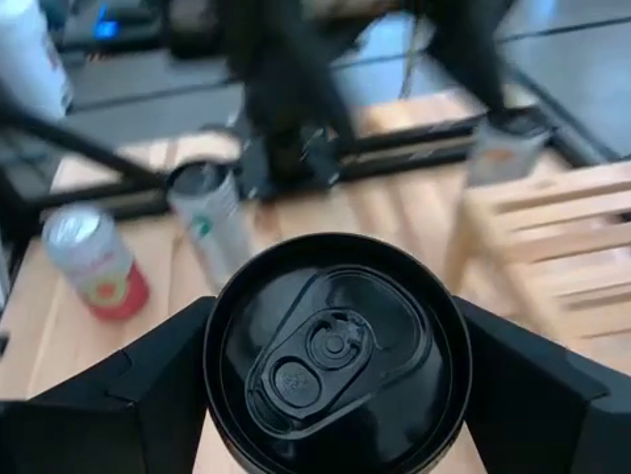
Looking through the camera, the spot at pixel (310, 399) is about 8 cm away.
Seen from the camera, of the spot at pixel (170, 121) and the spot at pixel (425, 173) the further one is the spot at pixel (170, 121).
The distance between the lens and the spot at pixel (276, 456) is 8 cm.
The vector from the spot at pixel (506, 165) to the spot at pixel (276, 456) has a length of 38 cm.
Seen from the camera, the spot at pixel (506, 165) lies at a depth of 40 cm.
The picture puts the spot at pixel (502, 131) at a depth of 39 cm.
